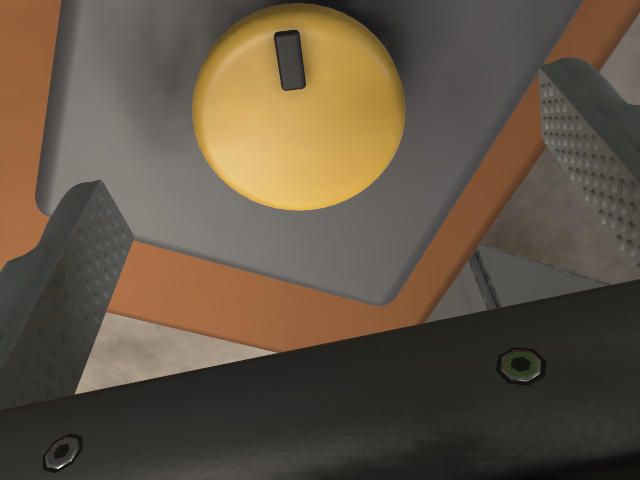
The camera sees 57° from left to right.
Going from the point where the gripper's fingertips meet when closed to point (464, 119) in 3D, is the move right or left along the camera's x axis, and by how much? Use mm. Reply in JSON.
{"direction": "right", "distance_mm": 46}

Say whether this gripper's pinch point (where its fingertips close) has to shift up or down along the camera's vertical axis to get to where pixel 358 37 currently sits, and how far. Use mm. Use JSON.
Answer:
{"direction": "up", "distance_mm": 27}

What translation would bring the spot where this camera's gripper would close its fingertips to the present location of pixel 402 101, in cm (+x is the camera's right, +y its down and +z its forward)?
(2.2, -1.5, 0.0)

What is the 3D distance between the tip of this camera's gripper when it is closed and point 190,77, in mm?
52

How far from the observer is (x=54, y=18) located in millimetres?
209

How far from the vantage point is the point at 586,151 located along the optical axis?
0.12 m

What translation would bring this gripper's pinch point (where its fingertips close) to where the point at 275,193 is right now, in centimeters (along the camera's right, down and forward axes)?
(-1.2, 0.8, 1.3)

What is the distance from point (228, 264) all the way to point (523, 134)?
0.13 m

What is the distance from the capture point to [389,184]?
200 mm

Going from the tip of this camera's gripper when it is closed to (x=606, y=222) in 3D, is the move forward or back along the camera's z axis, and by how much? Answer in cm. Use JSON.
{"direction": "back", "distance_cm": 3.8}

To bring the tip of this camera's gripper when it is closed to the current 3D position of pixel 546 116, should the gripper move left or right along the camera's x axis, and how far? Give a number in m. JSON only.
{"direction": "right", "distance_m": 0.054}

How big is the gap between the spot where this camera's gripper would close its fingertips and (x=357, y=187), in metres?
0.02

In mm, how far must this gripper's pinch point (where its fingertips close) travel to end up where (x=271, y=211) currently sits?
56

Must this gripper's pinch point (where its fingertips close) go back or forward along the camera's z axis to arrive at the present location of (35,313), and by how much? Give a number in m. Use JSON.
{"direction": "back", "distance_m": 0.037}

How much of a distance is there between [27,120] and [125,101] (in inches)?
3.05

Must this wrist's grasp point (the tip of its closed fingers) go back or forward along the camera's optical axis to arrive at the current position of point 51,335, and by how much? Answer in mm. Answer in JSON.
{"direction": "back", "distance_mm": 33}

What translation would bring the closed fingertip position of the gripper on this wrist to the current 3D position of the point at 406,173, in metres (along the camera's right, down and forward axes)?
(0.029, -0.001, 0.046)

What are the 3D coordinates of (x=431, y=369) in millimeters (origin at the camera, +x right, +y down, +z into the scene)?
(12, 13, 61)

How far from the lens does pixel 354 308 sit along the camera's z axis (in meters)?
0.30

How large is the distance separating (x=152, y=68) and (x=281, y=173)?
0.168 feet
